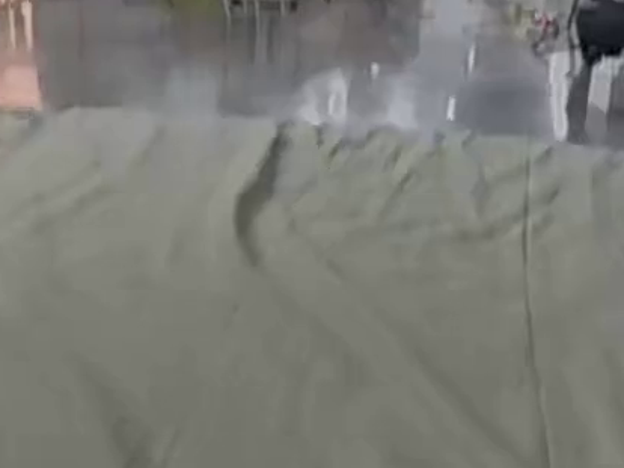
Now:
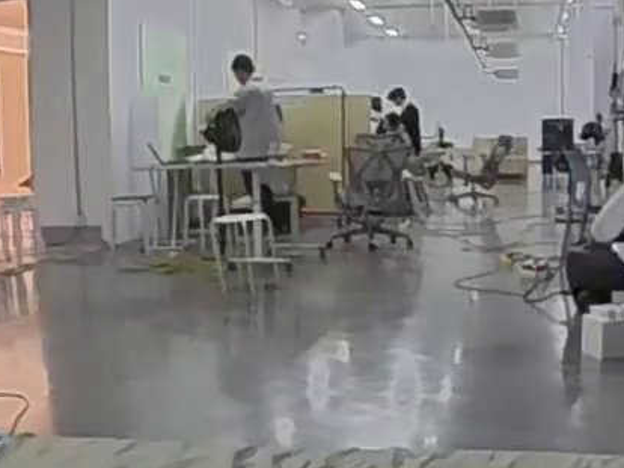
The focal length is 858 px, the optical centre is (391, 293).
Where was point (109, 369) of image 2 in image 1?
[106, 95]
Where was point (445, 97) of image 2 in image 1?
out of view
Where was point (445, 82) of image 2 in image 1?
out of view
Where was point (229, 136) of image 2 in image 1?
out of view
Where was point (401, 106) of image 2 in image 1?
out of view
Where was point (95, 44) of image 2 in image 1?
out of view
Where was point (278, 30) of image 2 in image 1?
out of view
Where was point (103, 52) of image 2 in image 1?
out of view
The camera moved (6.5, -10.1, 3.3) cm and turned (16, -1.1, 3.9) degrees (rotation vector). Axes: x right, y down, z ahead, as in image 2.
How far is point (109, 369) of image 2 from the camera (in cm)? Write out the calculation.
Match in image 1: (106, 95)
Lens distortion: too large to triangulate
Estimated depth ≈ 357.3 cm
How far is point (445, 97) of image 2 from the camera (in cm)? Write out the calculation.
Match in image 1: out of view, so can't triangulate
Estimated depth ≈ 719.1 cm
